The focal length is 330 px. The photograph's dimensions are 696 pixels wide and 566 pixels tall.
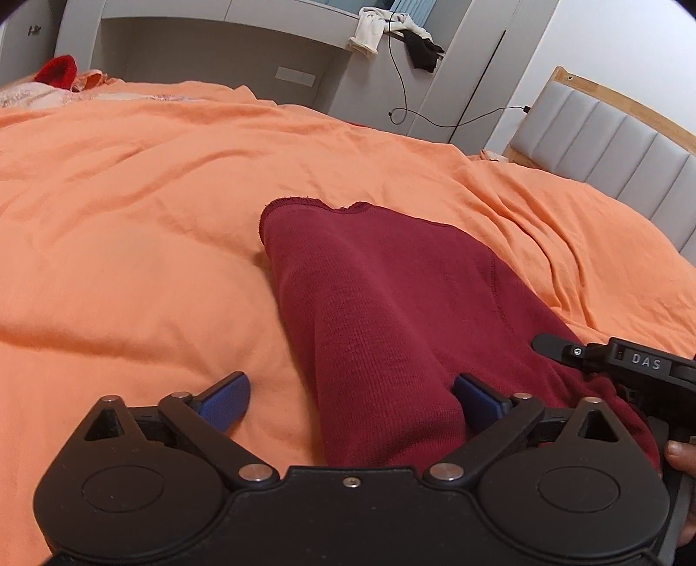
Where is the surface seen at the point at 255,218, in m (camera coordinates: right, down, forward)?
(-0.081, -0.067, 0.238)

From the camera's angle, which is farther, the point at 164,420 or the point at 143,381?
the point at 143,381

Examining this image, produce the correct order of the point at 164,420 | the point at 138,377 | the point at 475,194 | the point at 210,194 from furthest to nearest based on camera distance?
the point at 475,194
the point at 210,194
the point at 138,377
the point at 164,420

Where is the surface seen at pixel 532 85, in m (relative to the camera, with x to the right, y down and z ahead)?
(1.089, -1.402, 1.513)

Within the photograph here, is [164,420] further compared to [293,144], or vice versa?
[293,144]

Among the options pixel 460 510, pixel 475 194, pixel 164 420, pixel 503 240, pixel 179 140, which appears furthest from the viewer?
pixel 475 194

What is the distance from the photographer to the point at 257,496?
0.06m

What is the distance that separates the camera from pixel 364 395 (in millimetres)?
121

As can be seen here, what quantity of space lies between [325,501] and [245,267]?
0.17 m

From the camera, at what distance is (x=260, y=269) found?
20.7cm

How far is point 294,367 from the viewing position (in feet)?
0.52

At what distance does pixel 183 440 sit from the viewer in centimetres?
7.3

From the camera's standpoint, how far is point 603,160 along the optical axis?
964 mm

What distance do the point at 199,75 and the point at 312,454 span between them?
2.24 meters

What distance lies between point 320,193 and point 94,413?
0.27 meters

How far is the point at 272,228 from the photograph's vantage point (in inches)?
7.65

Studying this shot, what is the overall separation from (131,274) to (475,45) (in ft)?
6.83

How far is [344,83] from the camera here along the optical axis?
1.39 meters

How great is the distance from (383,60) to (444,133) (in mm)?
593

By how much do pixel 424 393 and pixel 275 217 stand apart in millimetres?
143

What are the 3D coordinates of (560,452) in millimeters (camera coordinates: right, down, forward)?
(48, 35, 62)

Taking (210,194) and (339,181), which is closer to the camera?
(210,194)

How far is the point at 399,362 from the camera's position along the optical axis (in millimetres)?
126
